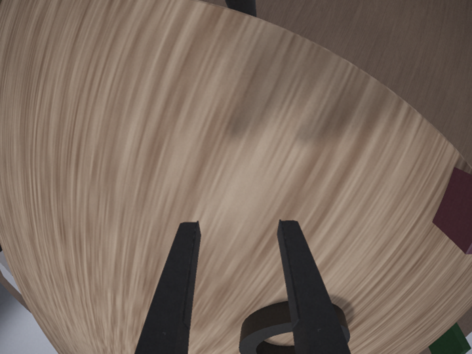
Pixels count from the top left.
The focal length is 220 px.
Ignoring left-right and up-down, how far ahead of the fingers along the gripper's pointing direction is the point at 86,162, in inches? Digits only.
2.7

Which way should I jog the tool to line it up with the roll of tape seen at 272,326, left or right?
right

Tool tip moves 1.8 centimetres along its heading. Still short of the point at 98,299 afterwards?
Yes.

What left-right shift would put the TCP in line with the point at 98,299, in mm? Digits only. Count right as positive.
-174

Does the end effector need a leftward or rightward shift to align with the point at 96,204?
left

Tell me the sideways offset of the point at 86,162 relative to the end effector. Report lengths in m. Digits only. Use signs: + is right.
-0.117

